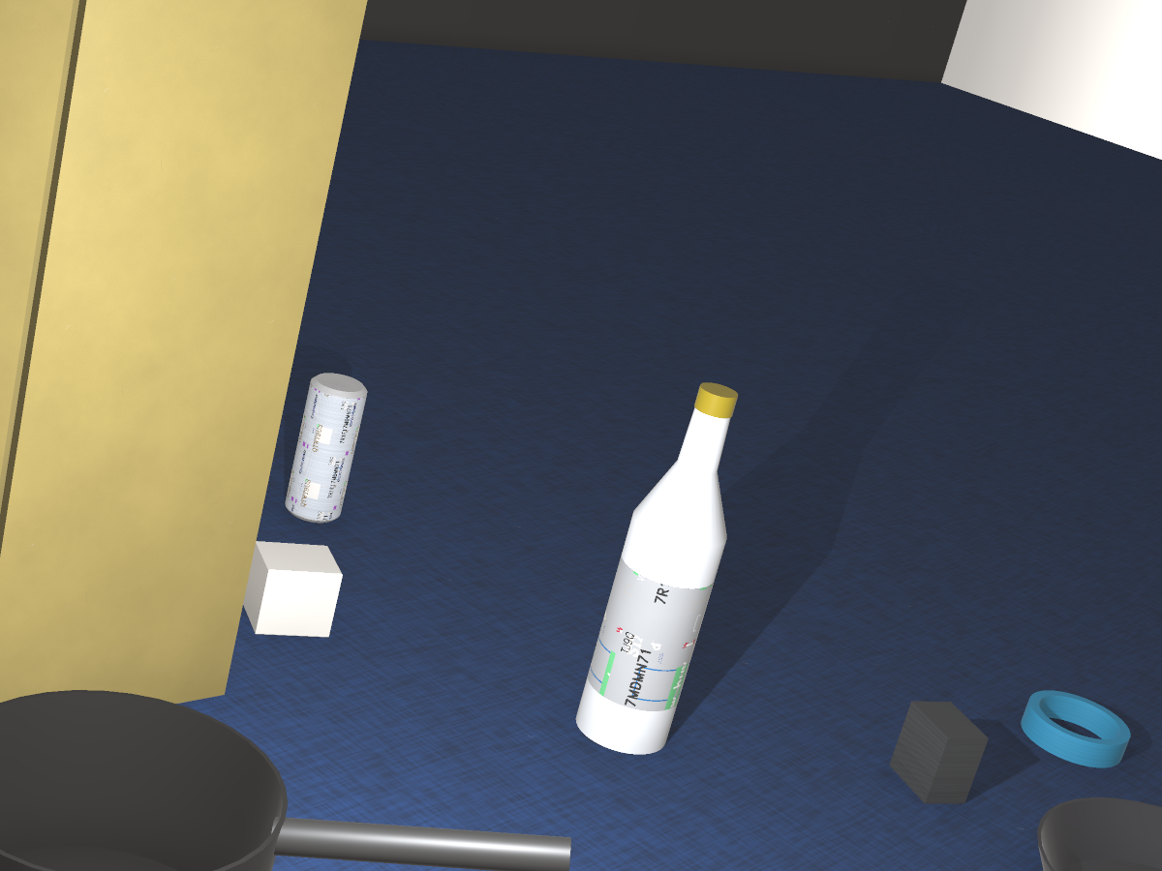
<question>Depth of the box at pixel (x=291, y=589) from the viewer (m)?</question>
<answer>Around 1.52 m.</answer>
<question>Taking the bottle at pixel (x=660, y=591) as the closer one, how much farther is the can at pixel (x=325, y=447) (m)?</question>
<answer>Around 0.28 m.</answer>
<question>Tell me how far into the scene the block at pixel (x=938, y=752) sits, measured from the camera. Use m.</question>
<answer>Around 1.52 m.</answer>
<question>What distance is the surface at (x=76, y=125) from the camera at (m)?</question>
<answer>Around 1.14 m.</answer>
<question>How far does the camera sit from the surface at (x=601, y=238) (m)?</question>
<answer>Around 3.07 m.</answer>
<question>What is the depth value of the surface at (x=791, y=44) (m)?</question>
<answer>Around 5.55 m.</answer>
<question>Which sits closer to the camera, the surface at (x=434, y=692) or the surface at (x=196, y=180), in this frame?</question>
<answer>The surface at (x=196, y=180).</answer>
